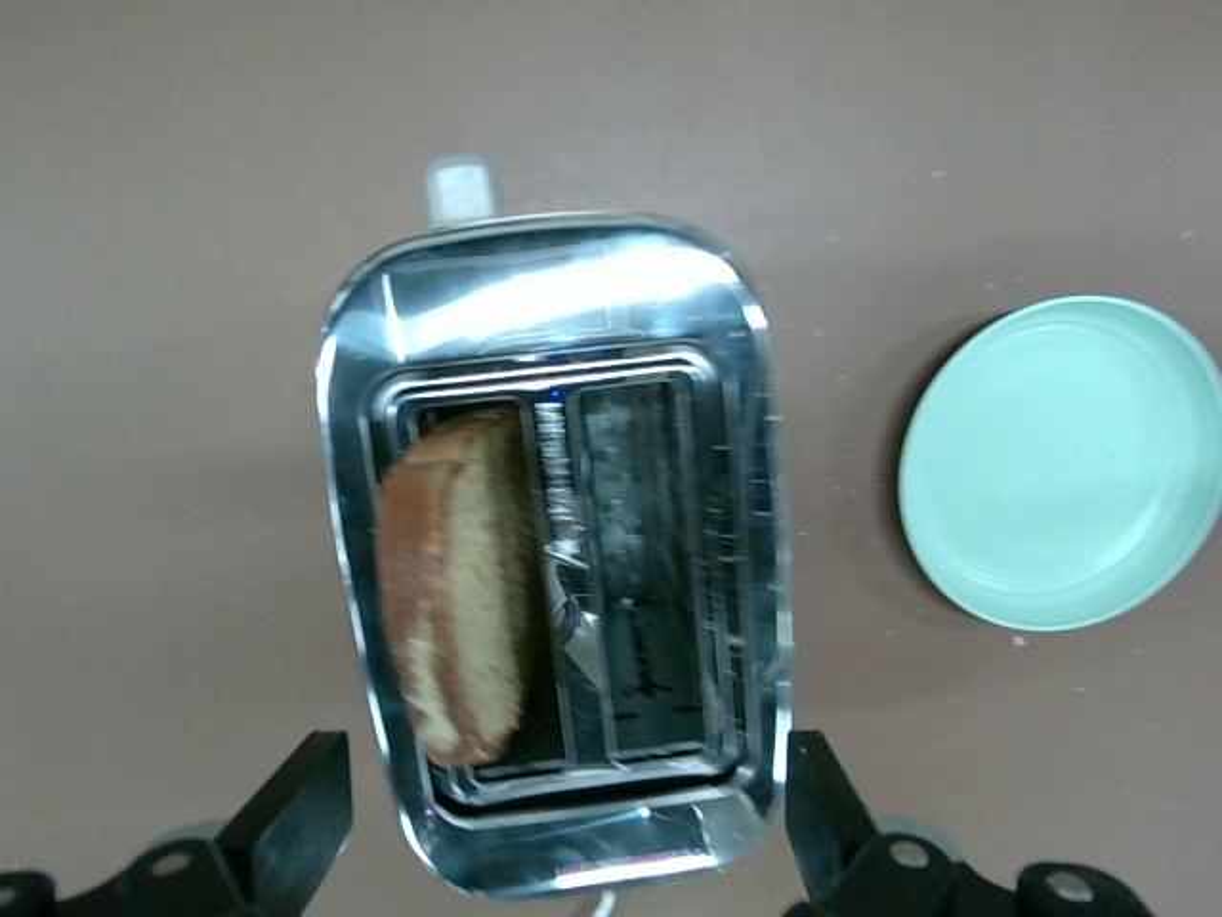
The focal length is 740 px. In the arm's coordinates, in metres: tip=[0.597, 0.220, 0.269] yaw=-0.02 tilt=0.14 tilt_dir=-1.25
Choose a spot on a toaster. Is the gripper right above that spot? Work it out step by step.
Toaster: at (617, 325)
Where the gripper would land: (573, 584)
Offset right in the picture ≈ 0.017 m
Offset up in the picture ≈ 0.088 m
Picture right, in the arm's axes = (cos(yaw), sin(yaw)) = (cos(-0.02), sin(-0.02)) = (1.000, -0.020)
Picture up, in the arm's axes = (-sin(yaw), cos(yaw)) = (0.020, 1.000)
Move = offset right × picture right + offset up × picture up = 0.017 × (1.000, -0.020) + 0.088 × (0.020, 1.000) = (0.019, 0.088) m
Target = tip + move = (0.597, 0.220) + (0.019, 0.088) = (0.616, 0.308) m
Length of the move = √(0.019² + 0.088²) = 0.090 m
Lined up (within 0.02 m)? 0.090 ≥ 0.02, so no
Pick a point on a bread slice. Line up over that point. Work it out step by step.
Bread slice: at (455, 516)
Where the gripper would land: (573, 584)
Offset right in the picture ≈ -0.033 m
Offset up in the picture ≈ 0.035 m
Picture right, in the arm's axes = (cos(yaw), sin(yaw)) = (cos(-0.02), sin(-0.02)) = (1.000, -0.020)
Picture up, in the arm's axes = (-sin(yaw), cos(yaw)) = (0.020, 1.000)
Move = offset right × picture right + offset up × picture up = -0.033 × (1.000, -0.020) + 0.035 × (0.020, 1.000) = (-0.032, 0.036) m
Target = tip + move = (0.597, 0.220) + (-0.032, 0.036) = (0.565, 0.256) m
Length of the move = √((-0.032)² + 0.036²) = 0.048 m
Lined up to begin with (within 0.02 m)? 0.048 ≥ 0.02, so no
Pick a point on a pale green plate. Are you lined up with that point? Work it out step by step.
Pale green plate: at (1062, 457)
Where the gripper would land: (573, 584)
Offset right in the picture ≈ 0.291 m
Offset up in the picture ≈ 0.000 m
Picture right, in the arm's axes = (cos(yaw), sin(yaw)) = (cos(-0.02), sin(-0.02)) = (1.000, -0.020)
Picture up, in the arm's axes = (-sin(yaw), cos(yaw)) = (0.020, 1.000)
Move = offset right × picture right + offset up × picture up = 0.291 × (1.000, -0.020) + 0.000 × (0.020, 1.000) = (0.291, -0.006) m
Target = tip + move = (0.597, 0.220) + (0.291, -0.006) = (0.888, 0.214) m
Length of the move = √(0.291² + (-0.006)²) = 0.291 m
Lined up (within 0.02 m)? 0.291 ≥ 0.02, so no
